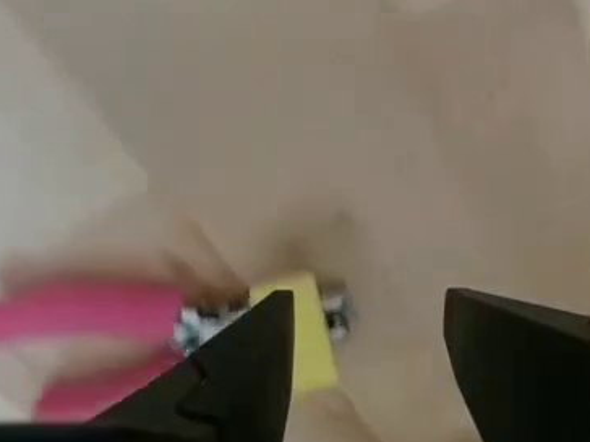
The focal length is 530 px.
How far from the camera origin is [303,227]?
0.183m

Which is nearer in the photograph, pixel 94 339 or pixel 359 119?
pixel 359 119

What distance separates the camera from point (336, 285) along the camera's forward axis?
195 mm

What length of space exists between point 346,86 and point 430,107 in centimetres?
2.7

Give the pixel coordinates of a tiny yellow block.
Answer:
(302, 332)

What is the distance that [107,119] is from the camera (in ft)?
0.541

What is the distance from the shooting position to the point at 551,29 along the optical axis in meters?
0.150

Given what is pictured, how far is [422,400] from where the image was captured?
0.225 metres

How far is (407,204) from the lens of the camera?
0.586 feet

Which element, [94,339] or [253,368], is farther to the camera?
[94,339]

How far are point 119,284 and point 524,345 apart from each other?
0.153 metres

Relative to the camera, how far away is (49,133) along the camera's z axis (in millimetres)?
167

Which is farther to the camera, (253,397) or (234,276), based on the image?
(234,276)

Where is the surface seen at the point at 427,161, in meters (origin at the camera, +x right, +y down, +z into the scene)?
(0.043, -0.020, 0.171)

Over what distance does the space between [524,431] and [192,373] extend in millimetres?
48

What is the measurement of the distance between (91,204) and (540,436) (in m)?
0.153

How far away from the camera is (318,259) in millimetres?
190

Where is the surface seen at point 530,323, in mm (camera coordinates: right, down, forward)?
(35, 15, 76)
